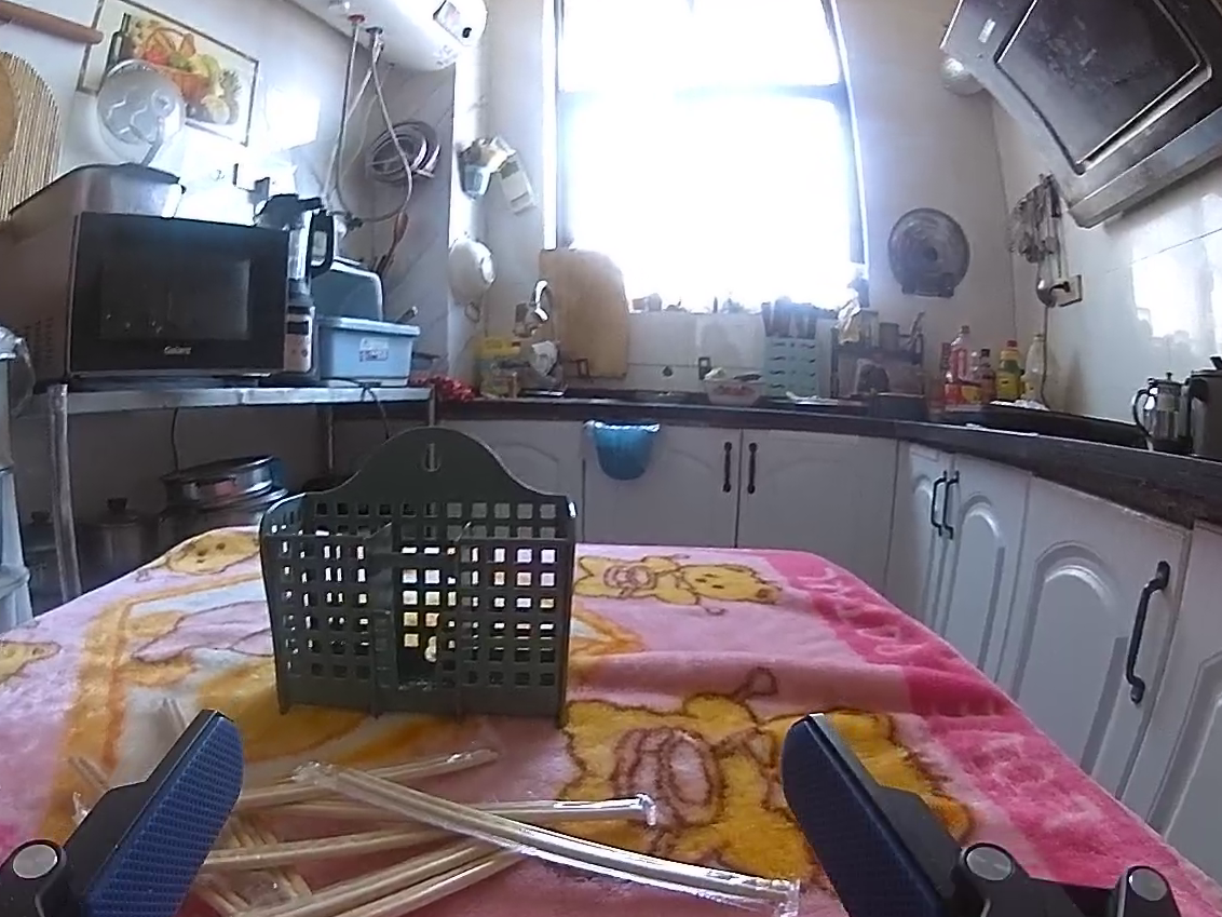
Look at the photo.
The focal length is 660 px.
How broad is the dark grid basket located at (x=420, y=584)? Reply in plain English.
roughly 175 millimeters
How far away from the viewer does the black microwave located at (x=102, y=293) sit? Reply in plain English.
The camera is 817 millimeters from the black microwave located at (x=102, y=293).
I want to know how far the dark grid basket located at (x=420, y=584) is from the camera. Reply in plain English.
About 364 millimeters from the camera.
